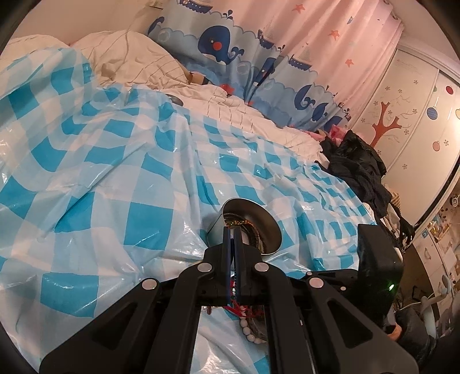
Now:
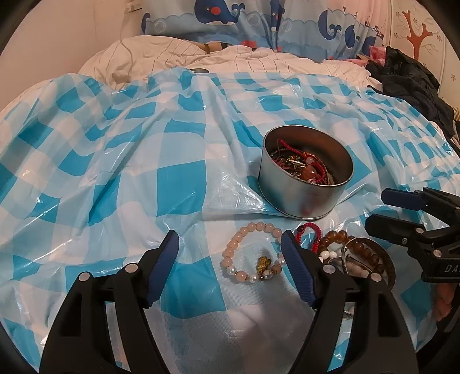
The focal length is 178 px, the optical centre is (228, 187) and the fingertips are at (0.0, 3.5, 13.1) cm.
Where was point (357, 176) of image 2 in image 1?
[281, 245]
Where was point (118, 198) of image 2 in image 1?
[92, 217]
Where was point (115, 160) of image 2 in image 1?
[94, 178]
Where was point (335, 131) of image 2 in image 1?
[274, 206]
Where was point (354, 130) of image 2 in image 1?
[289, 207]
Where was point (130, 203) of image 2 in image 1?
[106, 228]
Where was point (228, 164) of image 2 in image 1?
[186, 215]
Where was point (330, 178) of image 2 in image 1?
[261, 244]
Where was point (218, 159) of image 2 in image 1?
[181, 210]
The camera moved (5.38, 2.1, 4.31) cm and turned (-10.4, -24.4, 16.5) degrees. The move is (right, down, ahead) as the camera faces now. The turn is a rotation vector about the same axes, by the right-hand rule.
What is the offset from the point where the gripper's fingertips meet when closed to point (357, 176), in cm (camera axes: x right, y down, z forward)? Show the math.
Same point in image 1: (281, 245)
Lens distortion: too large to triangulate
Estimated depth ≈ 18.5 cm
Right of the camera ≈ 16.5 cm
Down from the camera ≈ -1.5 cm
Offset = (right, down, depth) - fingertips = (16.5, -1.5, 18.5) - (0.0, 3.5, 13.1) = (16.5, -5.0, 5.4) cm
Would closing now pinch that exact spot? no
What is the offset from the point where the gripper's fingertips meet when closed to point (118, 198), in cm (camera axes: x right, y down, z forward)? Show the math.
Same point in image 1: (92, 217)
Lens distortion: too large to triangulate
Estimated depth ≈ 16.4 cm
Right of the camera ≈ -11.8 cm
Down from the camera ≈ 1.1 cm
Offset = (right, down, depth) - fingertips = (-11.8, 1.1, 16.4) - (0.0, 3.5, 13.1) = (-11.8, -2.4, 3.3) cm
Would closing now pinch that exact spot? no
